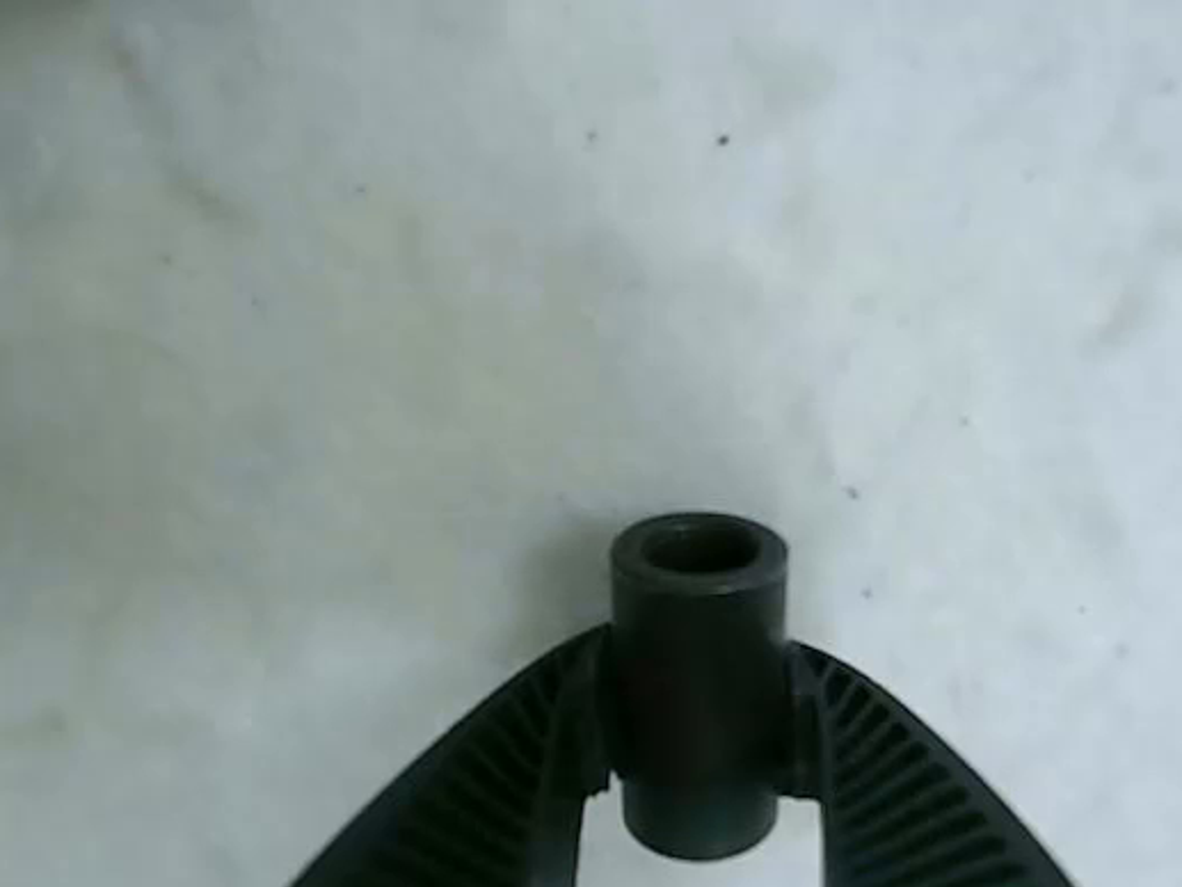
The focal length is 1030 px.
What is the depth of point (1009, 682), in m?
0.13
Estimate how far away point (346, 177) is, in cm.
10.9
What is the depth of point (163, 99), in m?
0.11
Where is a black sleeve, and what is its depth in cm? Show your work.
Position in the image: (698, 664)
Edges: (701, 513), (701, 860)
Apparent size = 860 - 513 = 347 px
Real size ≈ 4.0 cm
Distance = focal length × real size / apparent size = 1030 × 4.0 / 347 = 11.9 cm
